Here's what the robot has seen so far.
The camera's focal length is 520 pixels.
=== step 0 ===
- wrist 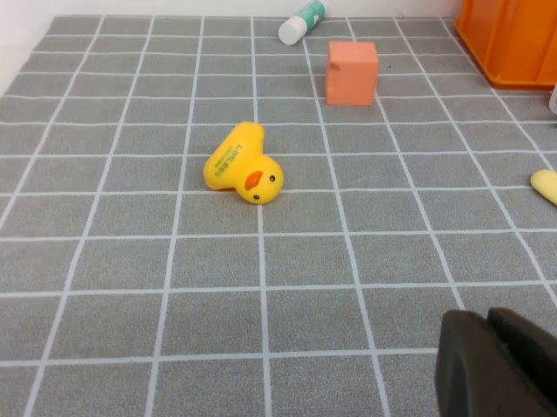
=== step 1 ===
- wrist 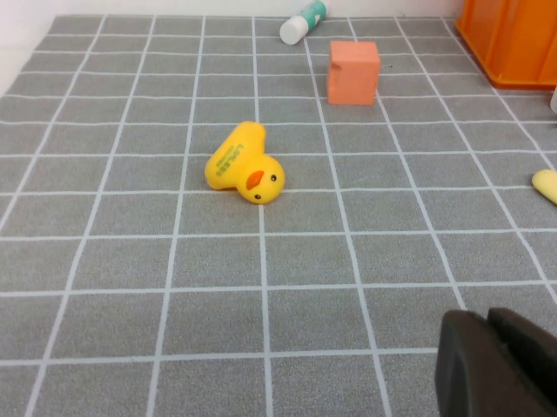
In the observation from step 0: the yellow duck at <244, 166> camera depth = 30 centimeters
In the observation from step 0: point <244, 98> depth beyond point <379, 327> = 17 centimeters
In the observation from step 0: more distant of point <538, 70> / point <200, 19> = point <200, 19>
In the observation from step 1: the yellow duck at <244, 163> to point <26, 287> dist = 13 centimeters
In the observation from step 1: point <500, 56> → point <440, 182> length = 16 centimeters
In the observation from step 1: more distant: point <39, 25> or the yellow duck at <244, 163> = point <39, 25>
